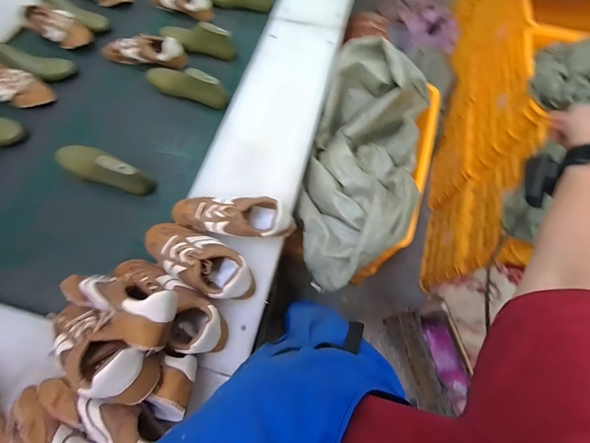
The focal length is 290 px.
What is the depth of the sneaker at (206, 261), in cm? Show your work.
Edges: (147, 230), (254, 292)
True span across the view ≈ 24.6 cm
Span in pixels = √((254 - 147)² + (292 - 230)²) = 124 px
Distance from the camera = focal length × true span / span in pixels = 290 × 24.6 / 124 = 57.5 cm
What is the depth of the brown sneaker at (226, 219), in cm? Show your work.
Edges: (171, 216), (292, 217)
True span across the view ≈ 25.8 cm
Span in pixels = √((292 - 171)² + (217 - 216)²) = 121 px
Distance from the camera = focal length × true span / span in pixels = 290 × 25.8 / 121 = 61.8 cm
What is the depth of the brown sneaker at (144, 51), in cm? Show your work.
Edges: (102, 48), (187, 56)
True span across the view ≈ 27.8 cm
Span in pixels = √((187 - 102)² + (56 - 48)²) = 85 px
Distance from the camera = focal length × true span / span in pixels = 290 × 27.8 / 85 = 94.8 cm
